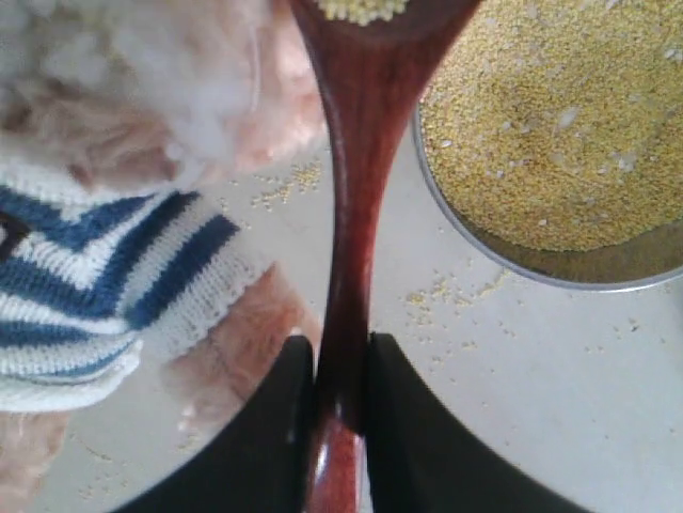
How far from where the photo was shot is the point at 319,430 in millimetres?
105

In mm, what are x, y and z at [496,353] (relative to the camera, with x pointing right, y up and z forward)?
(79, -60, 266)

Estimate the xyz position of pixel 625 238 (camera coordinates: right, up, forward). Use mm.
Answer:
(116, -2, 215)

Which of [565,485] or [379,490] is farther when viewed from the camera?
[565,485]

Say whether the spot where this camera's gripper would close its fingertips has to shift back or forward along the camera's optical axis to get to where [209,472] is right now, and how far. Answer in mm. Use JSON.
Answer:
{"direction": "back", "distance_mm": 53}

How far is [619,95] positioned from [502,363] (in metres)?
0.14

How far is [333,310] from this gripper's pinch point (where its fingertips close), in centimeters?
2.4

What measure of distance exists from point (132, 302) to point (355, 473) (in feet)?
0.29

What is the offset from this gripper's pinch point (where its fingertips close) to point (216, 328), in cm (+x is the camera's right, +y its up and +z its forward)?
(-3.8, 0.2, 4.5)

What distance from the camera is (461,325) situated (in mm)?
265

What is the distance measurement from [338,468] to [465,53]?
0.512 ft

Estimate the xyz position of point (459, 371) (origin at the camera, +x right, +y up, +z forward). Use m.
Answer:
(0.061, -0.070, 0.269)

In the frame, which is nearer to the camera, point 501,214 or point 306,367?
point 306,367

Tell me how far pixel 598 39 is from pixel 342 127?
0.507 ft

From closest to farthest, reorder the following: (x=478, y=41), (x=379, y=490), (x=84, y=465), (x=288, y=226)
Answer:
(x=379, y=490)
(x=478, y=41)
(x=288, y=226)
(x=84, y=465)

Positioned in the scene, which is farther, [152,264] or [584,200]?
[584,200]

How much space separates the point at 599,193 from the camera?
8.38 inches

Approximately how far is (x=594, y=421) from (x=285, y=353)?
0.23 m

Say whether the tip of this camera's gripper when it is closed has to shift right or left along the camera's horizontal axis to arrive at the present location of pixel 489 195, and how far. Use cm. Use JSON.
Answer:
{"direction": "right", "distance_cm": 6.0}

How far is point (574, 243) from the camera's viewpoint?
0.711 feet

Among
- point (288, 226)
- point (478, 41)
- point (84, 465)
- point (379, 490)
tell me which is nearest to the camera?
point (379, 490)

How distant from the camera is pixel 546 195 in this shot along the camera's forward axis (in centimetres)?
20.9

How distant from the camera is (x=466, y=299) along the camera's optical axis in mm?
263

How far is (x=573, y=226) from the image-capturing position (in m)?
0.22

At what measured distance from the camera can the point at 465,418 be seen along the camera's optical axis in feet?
0.90

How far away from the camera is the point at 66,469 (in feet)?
0.97

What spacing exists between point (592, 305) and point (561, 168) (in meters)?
0.09
